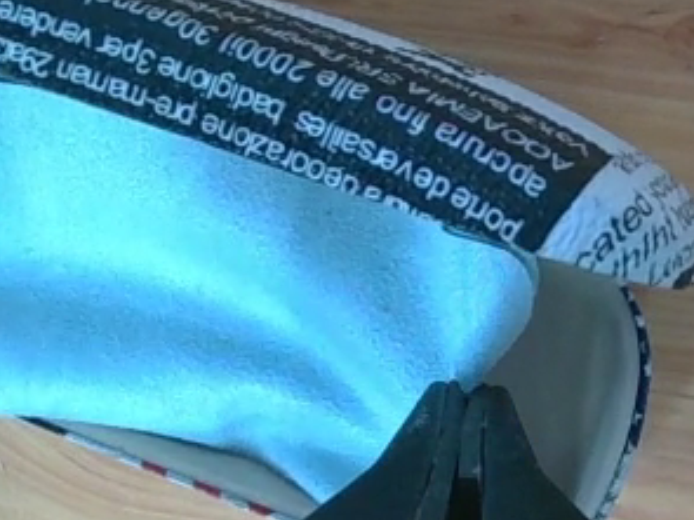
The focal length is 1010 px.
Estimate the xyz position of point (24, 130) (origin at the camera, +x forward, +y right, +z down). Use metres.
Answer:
(0.167, -0.049, -0.020)

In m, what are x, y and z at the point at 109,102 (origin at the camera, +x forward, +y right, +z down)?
(0.112, -0.024, -0.017)

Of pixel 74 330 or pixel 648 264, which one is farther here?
pixel 74 330

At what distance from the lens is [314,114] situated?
0.105 metres

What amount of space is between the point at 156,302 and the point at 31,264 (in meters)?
0.023

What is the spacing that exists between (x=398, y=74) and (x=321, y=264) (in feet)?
0.156

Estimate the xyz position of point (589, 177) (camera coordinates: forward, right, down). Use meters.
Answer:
(0.103, 0.025, -0.009)

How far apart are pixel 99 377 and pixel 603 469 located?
0.084 metres

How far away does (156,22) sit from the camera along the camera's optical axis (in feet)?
0.365

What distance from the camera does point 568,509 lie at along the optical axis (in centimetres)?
9.4

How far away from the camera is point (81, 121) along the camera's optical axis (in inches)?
6.37

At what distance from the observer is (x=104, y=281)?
169 mm

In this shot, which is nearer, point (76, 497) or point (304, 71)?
point (304, 71)

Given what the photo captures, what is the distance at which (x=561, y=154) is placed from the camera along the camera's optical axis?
0.104 meters

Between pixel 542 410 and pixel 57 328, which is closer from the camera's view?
pixel 542 410

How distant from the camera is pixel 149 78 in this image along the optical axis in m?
0.110

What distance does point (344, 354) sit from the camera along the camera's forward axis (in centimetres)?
15.4

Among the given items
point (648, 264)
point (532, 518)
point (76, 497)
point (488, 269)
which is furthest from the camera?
point (76, 497)

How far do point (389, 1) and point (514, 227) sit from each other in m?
0.081

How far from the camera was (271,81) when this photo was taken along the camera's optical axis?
0.348 ft

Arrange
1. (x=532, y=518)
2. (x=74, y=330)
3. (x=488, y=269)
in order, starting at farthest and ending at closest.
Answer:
1. (x=74, y=330)
2. (x=488, y=269)
3. (x=532, y=518)

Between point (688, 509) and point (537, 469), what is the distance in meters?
0.083

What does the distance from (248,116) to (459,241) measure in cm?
4.3
